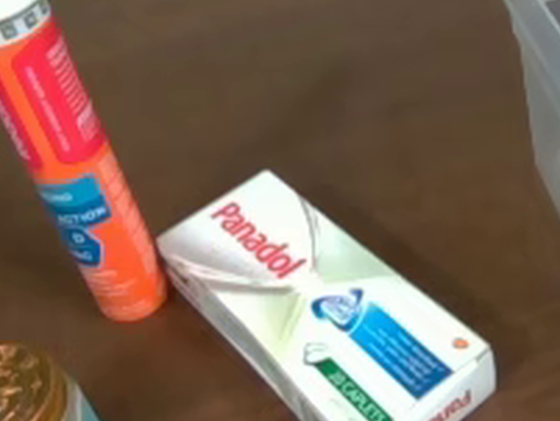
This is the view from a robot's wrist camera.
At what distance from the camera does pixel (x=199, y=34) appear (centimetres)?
I'd say 48.4 centimetres.
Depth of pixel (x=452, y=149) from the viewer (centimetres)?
Roughly 37.0 centimetres from the viewpoint.
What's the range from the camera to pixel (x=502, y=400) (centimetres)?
28.0 centimetres, roughly.
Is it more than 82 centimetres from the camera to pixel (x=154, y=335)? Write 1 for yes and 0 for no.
0
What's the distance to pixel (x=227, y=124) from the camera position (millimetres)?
About 419 millimetres.
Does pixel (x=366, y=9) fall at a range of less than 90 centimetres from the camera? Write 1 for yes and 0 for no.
1
